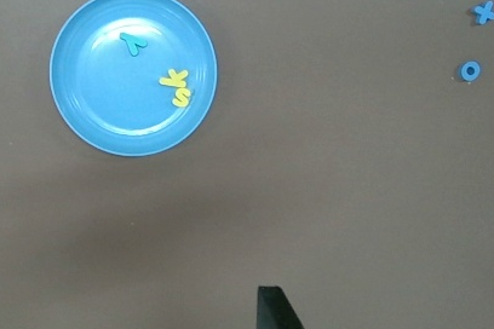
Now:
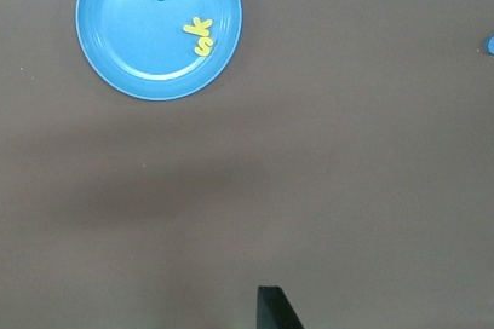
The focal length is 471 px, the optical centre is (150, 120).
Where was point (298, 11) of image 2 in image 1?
[272, 55]
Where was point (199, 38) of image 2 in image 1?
[176, 89]
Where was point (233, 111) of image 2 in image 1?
[217, 160]
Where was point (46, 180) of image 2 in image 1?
[32, 248]
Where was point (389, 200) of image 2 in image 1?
[385, 235]
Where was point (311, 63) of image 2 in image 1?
[291, 105]
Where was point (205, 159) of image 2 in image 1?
[194, 210]
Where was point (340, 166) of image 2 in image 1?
[332, 205]
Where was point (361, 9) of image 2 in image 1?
[334, 47]
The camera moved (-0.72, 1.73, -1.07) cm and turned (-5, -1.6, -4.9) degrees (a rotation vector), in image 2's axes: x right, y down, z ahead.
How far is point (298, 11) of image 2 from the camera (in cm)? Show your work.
Match in image 1: (272, 55)
Lens distortion: small
With the camera's turn undone = (272, 55) rotated by (5, 1.6, 4.9) degrees = (295, 23)
Shift in y = 23 - 11 = 12 px
Pixels from centre = 23 - 120 = -97 px
Depth = (focal length * move down - pixels from centre * move ahead) / shift = (471 * 1.73 - (-97) * (-1.07)) / 12 = (814.83 - 103.79) / 12 = 711.04 / 12 = 59.3 cm
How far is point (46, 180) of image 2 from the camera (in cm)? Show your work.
Match in image 1: (32, 248)
Lens distortion: small
With the camera's turn undone = (32, 248) rotated by (5, 1.6, 4.9) degrees = (39, 194)
Shift in y = 194 - 180 = 14 px
Pixels from centre = 194 - 120 = 74 px
Depth = (focal length * move down - pixels from centre * move ahead) / shift = (471 * 1.73 - 74 * (-1.07)) / 14 = (814.83 - (-79.18)) / 14 = 894.01 / 14 = 63.9 cm
